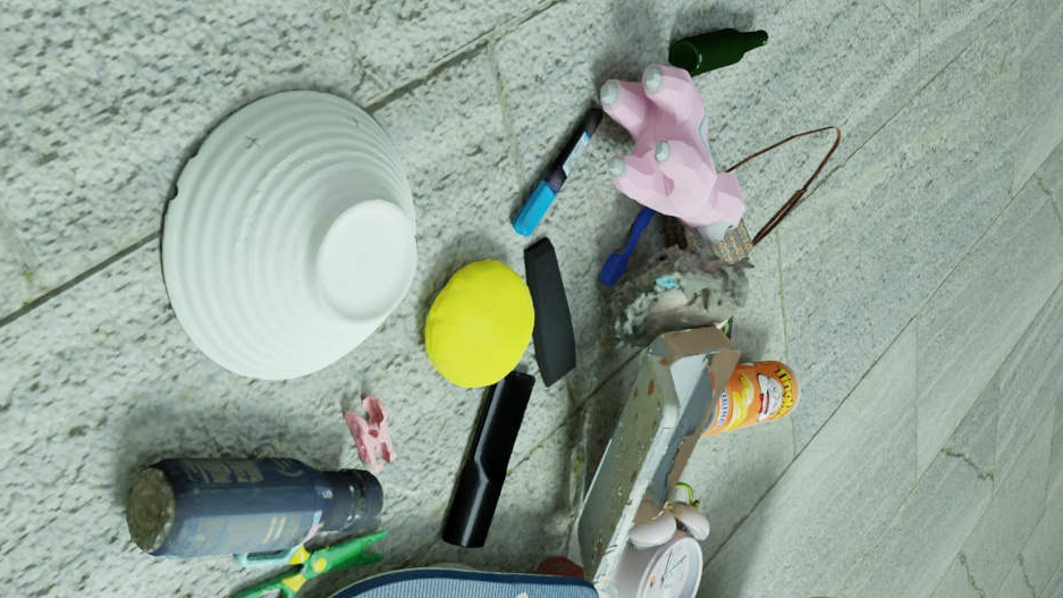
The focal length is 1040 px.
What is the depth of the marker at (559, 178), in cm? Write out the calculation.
Edges: (598, 108), (518, 234)
Real size across the view ≈ 11.3 cm
Size in the image = sqrt((598 - 518)^2 + (234 - 108)^2) = 149 px
Depth = focal length * real size / size in the image = 1040 * 11.3 / 149 = 78.9 cm
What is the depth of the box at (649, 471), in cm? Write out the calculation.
Edges: (712, 327), (587, 581)
Real size across the view ≈ 23.4 cm
Size in the image = sqrt((712 - 587)^2 + (581 - 327)^2) = 283 px
Depth = focal length * real size / size in the image = 1040 * 23.4 / 283 = 86.0 cm
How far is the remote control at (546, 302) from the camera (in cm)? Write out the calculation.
Edges: (538, 239), (560, 380)
Real size across the view ≈ 11.3 cm
Size in the image = sqrt((560 - 538)^2 + (380 - 239)^2) = 143 px
Depth = focal length * real size / size in the image = 1040 * 11.3 / 143 = 82.2 cm
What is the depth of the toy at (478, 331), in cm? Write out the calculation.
Edges: (478, 260), (478, 387)
Real size across the view ≈ 9.1 cm
Size in the image = 387 - 260 = 127 px
Depth = focal length * real size / size in the image = 1040 * 9.1 / 127 = 74.5 cm
